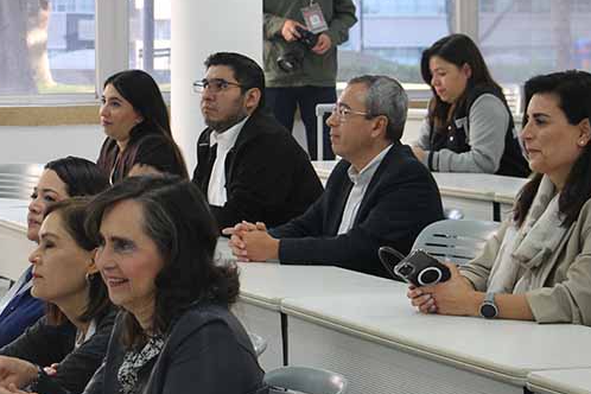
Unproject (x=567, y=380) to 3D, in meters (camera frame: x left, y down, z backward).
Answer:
(-0.56, 0.37, -3.00)

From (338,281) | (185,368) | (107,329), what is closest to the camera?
(185,368)

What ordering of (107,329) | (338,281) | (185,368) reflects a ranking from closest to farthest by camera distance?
(185,368) → (107,329) → (338,281)

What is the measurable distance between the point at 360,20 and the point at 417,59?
53cm

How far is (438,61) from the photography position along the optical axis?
662cm

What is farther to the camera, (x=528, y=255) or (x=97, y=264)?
(x=528, y=255)

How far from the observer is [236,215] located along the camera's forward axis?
5612 mm

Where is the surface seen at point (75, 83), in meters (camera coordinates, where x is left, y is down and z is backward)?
(1.53, -0.79, -10.02)

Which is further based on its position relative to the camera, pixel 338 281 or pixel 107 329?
pixel 338 281

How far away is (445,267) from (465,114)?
3.02 m

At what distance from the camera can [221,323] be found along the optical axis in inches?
110

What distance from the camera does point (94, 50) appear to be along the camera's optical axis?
394 inches

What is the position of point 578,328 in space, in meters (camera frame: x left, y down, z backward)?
(-0.69, 0.32, -3.60)

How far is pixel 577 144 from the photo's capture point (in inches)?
150

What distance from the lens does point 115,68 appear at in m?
9.99

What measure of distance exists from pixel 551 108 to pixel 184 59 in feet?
12.6

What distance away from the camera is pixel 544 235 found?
3.87 meters

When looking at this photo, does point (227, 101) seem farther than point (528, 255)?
Yes

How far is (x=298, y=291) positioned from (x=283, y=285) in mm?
132

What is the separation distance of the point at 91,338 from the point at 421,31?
7.61 m

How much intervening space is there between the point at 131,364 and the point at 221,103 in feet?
9.54

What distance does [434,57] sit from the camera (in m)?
6.63

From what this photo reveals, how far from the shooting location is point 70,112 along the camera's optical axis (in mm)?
9824
